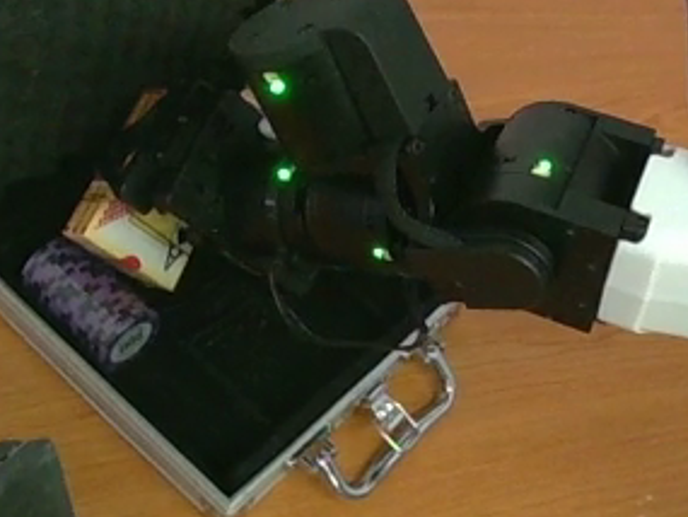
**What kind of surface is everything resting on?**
A brown wood-grain tabletop

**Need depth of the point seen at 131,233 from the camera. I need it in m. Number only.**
0.519

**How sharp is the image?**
The image is rather soft and low in resolution, with fine details blurred.

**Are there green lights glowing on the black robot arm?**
Yes, several green lights.

